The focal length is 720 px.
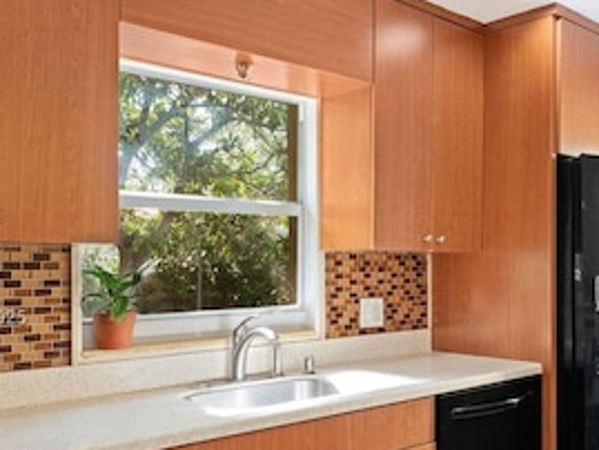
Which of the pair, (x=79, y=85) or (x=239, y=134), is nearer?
(x=79, y=85)

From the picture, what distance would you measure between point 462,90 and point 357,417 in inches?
59.1

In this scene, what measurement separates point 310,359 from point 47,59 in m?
1.33

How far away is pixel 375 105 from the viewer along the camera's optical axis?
2.71 m

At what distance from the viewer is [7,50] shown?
6.57 ft

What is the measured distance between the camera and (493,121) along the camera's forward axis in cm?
300

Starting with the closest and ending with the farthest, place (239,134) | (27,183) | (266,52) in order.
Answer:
1. (27,183)
2. (266,52)
3. (239,134)

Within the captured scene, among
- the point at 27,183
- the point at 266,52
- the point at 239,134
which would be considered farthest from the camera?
the point at 239,134

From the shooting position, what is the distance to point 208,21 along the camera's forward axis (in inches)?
91.2

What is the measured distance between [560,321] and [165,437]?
1.59 m

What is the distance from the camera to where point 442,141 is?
2883mm

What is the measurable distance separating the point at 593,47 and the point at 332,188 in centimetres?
124

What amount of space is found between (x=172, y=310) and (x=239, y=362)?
302 millimetres

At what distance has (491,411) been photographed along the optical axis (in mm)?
2479

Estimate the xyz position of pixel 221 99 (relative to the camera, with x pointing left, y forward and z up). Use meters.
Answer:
(0.26, 2.85, 0.45)

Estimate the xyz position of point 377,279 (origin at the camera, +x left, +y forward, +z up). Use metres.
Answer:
(-0.34, 3.08, -0.23)

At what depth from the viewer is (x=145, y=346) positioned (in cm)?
253

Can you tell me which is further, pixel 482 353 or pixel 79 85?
pixel 482 353

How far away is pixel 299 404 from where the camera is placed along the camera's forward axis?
2.02 meters

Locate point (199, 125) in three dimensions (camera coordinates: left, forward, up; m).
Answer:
(0.34, 2.79, 0.34)

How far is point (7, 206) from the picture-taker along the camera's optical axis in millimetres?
1972

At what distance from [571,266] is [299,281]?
3.57 ft

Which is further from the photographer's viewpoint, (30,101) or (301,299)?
(301,299)
